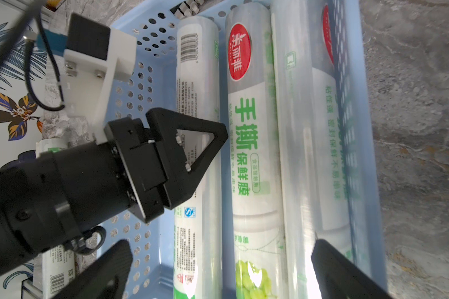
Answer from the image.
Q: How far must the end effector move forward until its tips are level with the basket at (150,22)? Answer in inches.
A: 7.7 in
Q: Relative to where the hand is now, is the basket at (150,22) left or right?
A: left
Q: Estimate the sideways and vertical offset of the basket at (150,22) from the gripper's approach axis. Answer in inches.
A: left by 3.5 in; up by 4.3 in
